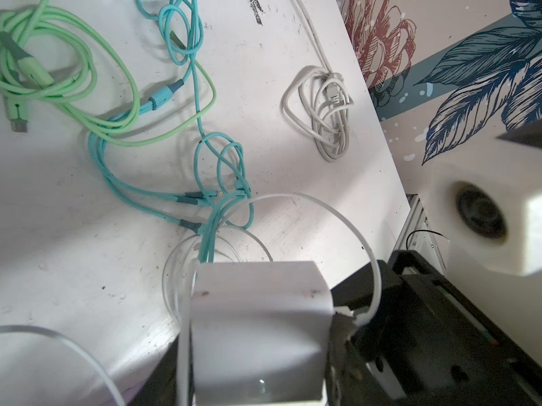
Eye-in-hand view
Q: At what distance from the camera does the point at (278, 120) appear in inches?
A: Roughly 12.7 inches
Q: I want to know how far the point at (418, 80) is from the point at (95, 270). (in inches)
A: Roughly 26.7 inches
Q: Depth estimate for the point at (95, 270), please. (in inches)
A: Roughly 6.5 inches
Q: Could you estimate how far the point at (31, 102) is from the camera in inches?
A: Roughly 6.0 inches
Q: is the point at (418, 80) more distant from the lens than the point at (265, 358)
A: Yep
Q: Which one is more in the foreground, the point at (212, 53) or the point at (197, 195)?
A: The point at (197, 195)
